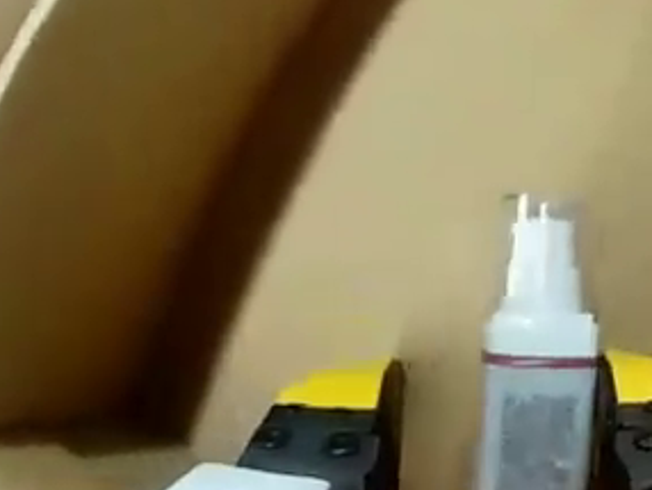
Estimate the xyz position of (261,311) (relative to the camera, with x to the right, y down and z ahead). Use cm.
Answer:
(-2.1, 2.1, 14.9)

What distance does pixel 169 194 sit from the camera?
13.4 cm

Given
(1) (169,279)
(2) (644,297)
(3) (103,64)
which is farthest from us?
(1) (169,279)

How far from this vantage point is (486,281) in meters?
0.132

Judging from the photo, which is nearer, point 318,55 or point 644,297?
point 644,297

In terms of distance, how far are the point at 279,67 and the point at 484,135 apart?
0.231 feet

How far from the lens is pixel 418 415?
134 millimetres

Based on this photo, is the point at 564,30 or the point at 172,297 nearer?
the point at 564,30

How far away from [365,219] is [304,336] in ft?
0.131

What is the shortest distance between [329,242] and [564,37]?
101mm

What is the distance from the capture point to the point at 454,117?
13.9 centimetres

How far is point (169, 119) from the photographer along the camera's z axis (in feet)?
0.391

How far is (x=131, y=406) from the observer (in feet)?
0.522

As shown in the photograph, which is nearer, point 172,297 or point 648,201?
point 648,201

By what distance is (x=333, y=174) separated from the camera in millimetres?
146

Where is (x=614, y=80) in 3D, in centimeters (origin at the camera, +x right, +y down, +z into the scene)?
(9.0, -5.1, 12.6)

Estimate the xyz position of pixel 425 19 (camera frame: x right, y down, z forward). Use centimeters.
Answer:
(3.0, -7.4, 14.4)

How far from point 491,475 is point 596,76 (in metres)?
0.123

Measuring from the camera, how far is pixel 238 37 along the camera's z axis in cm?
12.6

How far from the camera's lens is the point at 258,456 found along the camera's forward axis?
8.0cm

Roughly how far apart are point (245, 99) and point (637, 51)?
0.428 feet

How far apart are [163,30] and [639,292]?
0.481ft

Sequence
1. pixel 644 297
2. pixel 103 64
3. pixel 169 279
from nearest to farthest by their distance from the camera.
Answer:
pixel 103 64 < pixel 644 297 < pixel 169 279
